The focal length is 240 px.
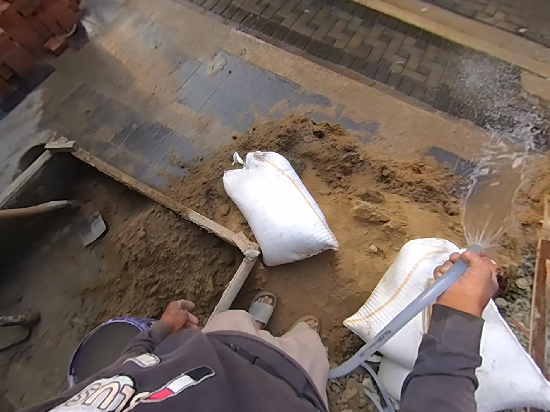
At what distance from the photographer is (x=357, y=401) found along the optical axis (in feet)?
3.556

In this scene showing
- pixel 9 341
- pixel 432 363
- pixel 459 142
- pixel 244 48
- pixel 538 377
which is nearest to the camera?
pixel 432 363

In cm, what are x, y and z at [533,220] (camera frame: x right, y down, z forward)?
(139.5, 8.0, 130.6)

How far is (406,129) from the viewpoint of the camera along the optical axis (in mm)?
1717

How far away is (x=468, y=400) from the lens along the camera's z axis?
32.4 centimetres

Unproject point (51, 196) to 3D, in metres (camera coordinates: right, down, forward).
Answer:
(-1.201, -0.051, 1.304)

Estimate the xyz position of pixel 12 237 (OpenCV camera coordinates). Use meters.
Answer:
(-1.330, 0.160, 1.228)

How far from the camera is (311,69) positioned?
186.2cm

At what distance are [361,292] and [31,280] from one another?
5.785 feet

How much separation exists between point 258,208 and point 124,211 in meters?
0.808

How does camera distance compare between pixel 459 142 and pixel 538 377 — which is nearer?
pixel 538 377

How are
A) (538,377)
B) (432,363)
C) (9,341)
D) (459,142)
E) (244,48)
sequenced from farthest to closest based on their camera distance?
1. (244,48)
2. (459,142)
3. (9,341)
4. (538,377)
5. (432,363)

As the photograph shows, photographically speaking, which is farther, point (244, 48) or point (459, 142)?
point (244, 48)

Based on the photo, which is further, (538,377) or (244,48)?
(244,48)

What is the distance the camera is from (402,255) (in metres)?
0.990

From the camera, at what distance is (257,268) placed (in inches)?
45.14

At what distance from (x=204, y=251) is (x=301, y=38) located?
1.857m

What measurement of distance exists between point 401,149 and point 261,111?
3.308 feet

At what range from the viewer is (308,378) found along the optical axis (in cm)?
43.5

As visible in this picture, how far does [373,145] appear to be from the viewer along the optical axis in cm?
166.8

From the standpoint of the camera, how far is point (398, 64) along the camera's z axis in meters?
1.934

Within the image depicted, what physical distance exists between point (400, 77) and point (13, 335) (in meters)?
2.918

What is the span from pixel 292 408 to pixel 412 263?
836 millimetres
